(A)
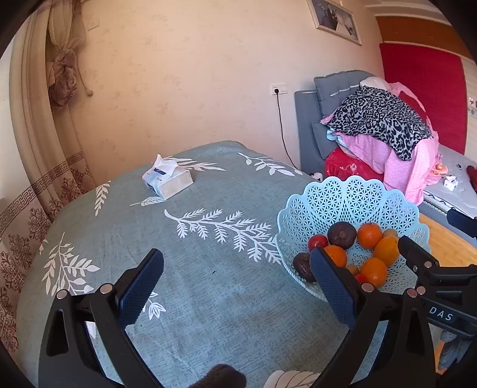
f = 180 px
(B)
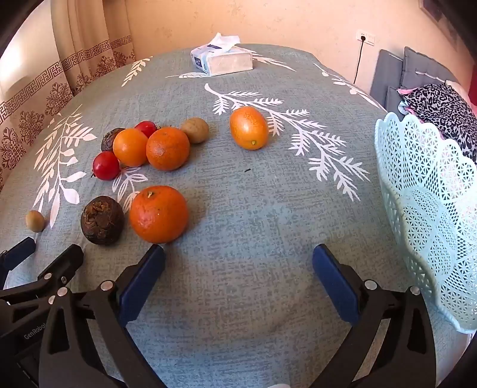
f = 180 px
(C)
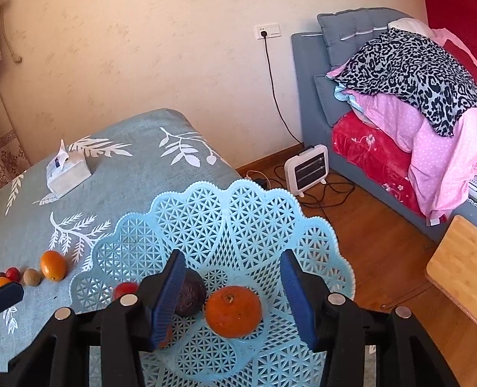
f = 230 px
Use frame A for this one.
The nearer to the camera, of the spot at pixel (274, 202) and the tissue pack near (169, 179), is the spot at pixel (274, 202).
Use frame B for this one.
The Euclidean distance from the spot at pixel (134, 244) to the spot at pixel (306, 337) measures 12.9 centimeters.
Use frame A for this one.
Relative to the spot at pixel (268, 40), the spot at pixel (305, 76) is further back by 26.4 centimeters.
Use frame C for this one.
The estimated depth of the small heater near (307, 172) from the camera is 130.5 centimeters.
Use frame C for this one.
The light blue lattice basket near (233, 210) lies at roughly 21.0 centimeters from the camera.
